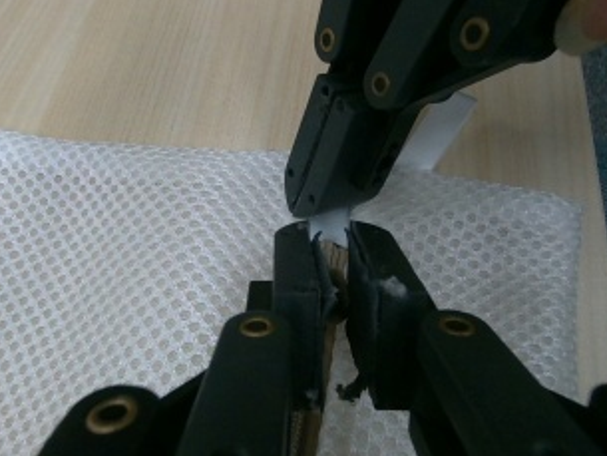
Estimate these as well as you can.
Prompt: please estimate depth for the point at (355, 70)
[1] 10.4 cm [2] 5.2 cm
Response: 1

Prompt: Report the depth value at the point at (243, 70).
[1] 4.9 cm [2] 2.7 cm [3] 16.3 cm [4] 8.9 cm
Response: 3

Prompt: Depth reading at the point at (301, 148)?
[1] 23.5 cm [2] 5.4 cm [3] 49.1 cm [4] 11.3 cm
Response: 4

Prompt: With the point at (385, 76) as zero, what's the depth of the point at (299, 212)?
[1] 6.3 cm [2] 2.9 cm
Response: 2

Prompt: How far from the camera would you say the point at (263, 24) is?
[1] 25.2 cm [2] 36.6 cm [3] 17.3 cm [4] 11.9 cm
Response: 3

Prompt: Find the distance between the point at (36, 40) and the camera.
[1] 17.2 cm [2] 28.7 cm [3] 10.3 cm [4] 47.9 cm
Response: 1

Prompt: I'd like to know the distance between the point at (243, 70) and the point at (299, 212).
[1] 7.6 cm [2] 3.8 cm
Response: 1

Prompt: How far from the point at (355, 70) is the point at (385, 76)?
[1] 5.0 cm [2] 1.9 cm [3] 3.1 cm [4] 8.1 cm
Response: 2

